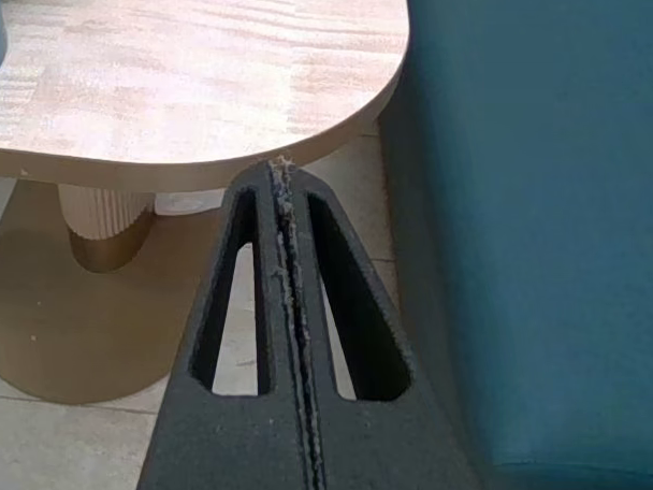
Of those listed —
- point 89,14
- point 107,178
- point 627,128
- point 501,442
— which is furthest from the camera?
point 627,128

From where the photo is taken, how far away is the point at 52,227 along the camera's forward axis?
117.4 centimetres

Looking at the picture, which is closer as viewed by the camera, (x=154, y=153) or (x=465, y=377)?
(x=154, y=153)

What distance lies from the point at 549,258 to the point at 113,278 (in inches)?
27.53

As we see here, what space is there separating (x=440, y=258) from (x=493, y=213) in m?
0.072

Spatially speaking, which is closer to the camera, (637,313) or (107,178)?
(107,178)

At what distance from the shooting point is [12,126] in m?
0.318

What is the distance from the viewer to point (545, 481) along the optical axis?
2.060ft

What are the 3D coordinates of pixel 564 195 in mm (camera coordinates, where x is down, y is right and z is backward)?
(-55, 250, -800)

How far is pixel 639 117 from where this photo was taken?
2.976 ft

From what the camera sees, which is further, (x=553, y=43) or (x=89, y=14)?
(x=553, y=43)

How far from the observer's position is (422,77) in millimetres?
938

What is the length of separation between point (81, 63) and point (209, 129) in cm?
8.7

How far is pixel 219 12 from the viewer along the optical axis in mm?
405

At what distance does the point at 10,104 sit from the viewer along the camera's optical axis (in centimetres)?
32.8

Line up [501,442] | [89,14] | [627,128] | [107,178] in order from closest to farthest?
[107,178], [89,14], [501,442], [627,128]

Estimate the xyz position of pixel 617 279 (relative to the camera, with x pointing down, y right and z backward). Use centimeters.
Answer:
(3.3, 27.7, -73.3)

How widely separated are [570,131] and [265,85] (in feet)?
1.966

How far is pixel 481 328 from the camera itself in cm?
69.1

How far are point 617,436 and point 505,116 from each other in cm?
40.2

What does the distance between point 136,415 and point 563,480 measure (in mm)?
606

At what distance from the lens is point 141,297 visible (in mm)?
1115

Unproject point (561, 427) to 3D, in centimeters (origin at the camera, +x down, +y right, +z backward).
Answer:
(15.0, 19.0, -62.2)
